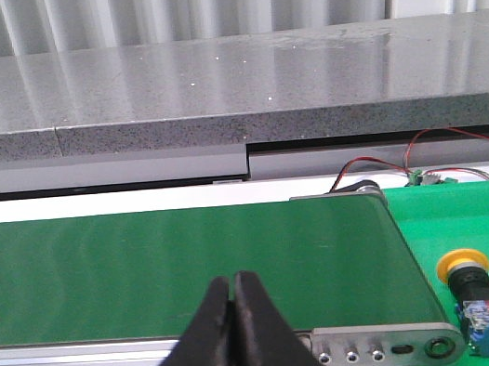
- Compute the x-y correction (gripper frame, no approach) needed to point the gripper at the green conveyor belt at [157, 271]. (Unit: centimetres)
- It's 5.2 centimetres left and 9.7 centimetres down in the gripper's frame.
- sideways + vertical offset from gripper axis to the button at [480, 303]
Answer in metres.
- To line the gripper up with the button at [480, 303] in its own frame, it should move 0.170 metres right and 0.115 metres down.
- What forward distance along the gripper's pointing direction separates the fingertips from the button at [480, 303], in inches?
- 6.5 inches ahead.
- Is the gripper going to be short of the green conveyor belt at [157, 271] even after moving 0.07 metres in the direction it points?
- yes
